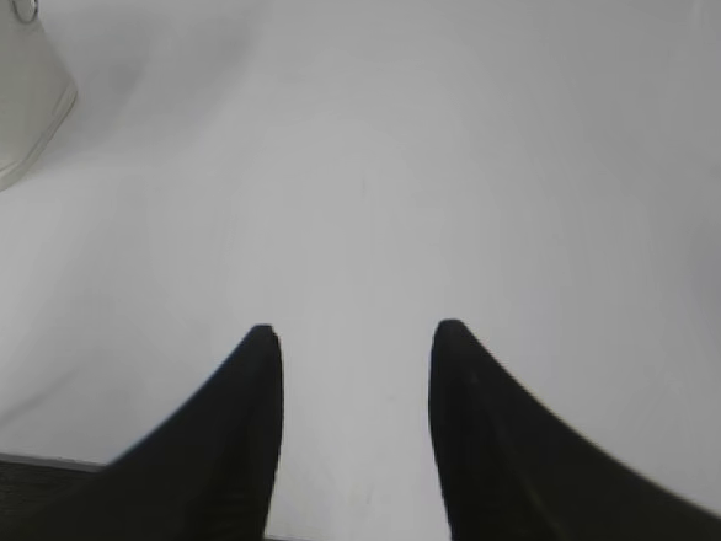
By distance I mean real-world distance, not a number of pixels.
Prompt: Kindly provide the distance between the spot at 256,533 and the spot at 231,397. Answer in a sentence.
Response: That's roughly 0.9 inches.

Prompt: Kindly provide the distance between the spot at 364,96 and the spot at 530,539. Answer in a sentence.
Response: That's roughly 17.5 inches.

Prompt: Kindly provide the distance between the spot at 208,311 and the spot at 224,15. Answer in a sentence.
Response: That's roughly 11.7 inches.

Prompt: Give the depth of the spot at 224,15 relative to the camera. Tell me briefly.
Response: Maybe 20.8 inches.

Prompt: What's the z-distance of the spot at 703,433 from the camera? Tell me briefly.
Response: Maybe 13.0 inches.

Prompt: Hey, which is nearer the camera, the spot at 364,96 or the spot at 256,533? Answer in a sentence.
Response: The spot at 256,533 is closer.

